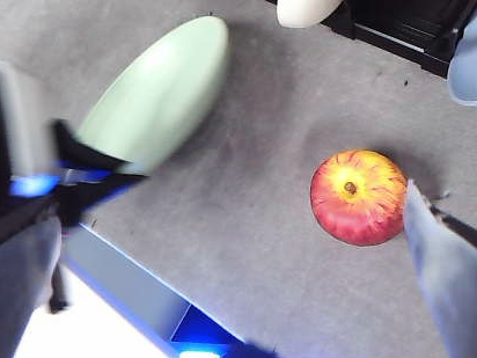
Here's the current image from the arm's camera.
How far to the side of the end effector does the apple lie, in centimetres? No need to be exact. Use signs: + is left.
=> -9
Forward distance along the gripper's axis, fingertips to the apple, in centimetres? No need to be exact.
=> 22
